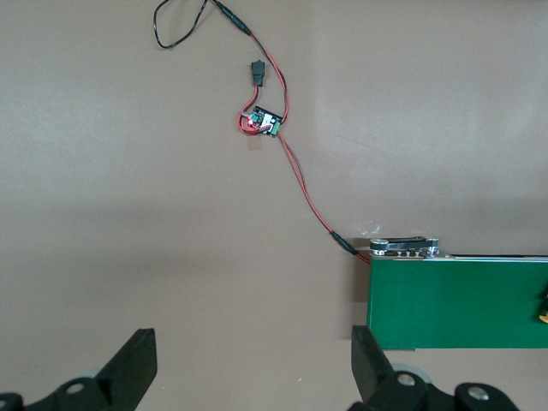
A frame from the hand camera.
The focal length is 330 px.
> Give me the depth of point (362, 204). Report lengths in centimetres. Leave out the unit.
57.2
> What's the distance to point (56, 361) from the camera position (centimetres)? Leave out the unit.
58.2
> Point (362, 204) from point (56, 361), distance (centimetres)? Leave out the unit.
60.5
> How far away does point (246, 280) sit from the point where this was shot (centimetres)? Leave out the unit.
58.0
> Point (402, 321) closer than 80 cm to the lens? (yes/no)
yes
